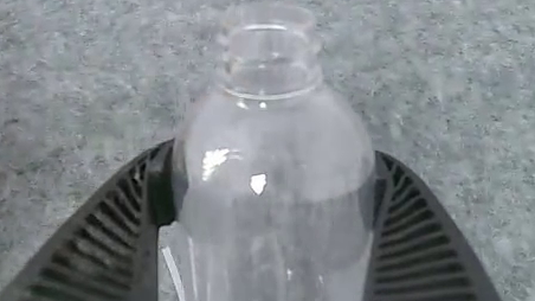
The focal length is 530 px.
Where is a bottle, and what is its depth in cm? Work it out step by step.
Pixel: (275, 152)
Opposite edges: (173, 181), (373, 181)
Apparent span = 373 - 173 = 200 px
Physical span ≈ 4.6 cm
Depth = focal length * physical span / apparent span = 530 * 4.6 / 200 = 12.2 cm
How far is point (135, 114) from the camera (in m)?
0.256
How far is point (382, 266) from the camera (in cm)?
9.4
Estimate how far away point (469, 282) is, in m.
0.088
